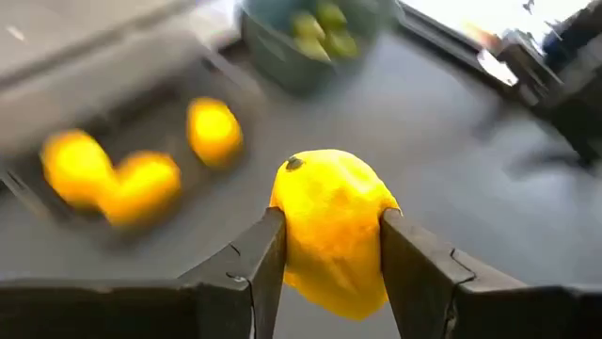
How far into the scene is the spot at pixel [345, 16], counting from the camera? Don't use digits. Forty-seven centimetres.
Where along the depth axis is the spot at pixel [206, 174], counting from the camera? Don't use digits. Thirty-one centimetres.
What's the distance from my viewpoint to the spot at pixel [79, 121]? Don't use digits. Thirty centimetres.
What distance separates the spot at pixel [118, 250] from the camera? Don't use digits. Twenty-six centimetres.
Which is more close to camera, the spot at pixel [262, 71] or the spot at pixel [500, 217]? The spot at pixel [500, 217].
Give me the range from the camera to the spot at pixel [377, 82]. Don't use digits. Forty-three centimetres.
How far apart, point to point, are the spot at pixel [345, 16] and the spot at pixel [262, 71]? Don't use digits. Seventeen centimetres.
